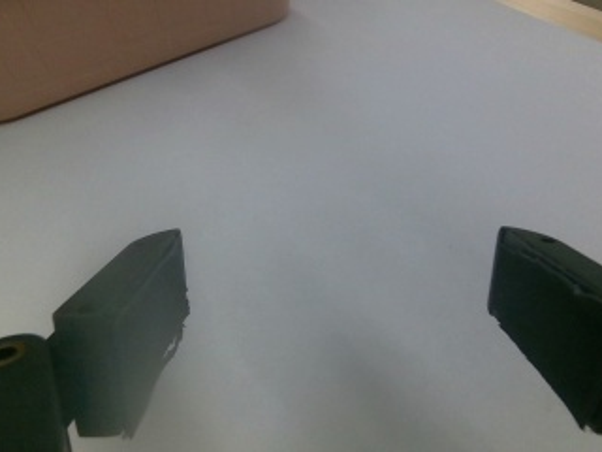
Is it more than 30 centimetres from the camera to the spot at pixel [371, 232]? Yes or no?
no

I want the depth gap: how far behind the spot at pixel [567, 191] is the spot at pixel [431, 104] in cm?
4.7

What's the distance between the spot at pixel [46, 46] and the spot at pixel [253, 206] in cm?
15.9

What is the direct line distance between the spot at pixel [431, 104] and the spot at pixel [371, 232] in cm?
11.0

